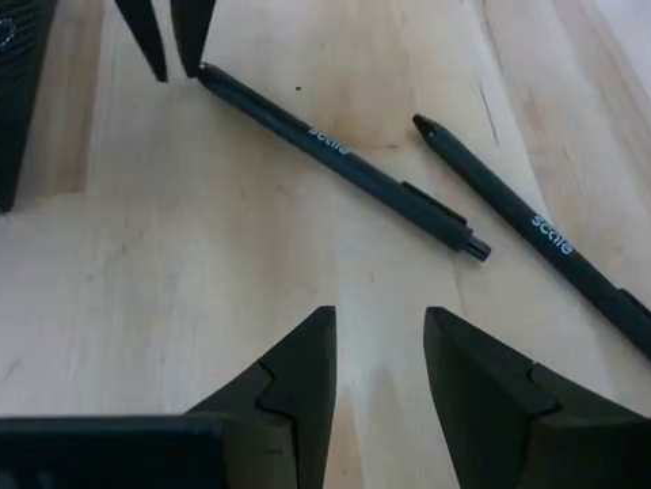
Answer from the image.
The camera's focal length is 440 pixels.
Depth check: which is nearer the camera, the point at x=303, y=463 or the point at x=486, y=239? The point at x=303, y=463
Depth check: which is nearer the camera, the point at x=326, y=385 or the point at x=152, y=140? The point at x=326, y=385
Depth check: which is nearer the camera, the point at x=490, y=416 or the point at x=436, y=216? The point at x=490, y=416
What depth would a depth sensor at the camera report for the point at x=511, y=128? Roughly 7.5 inches
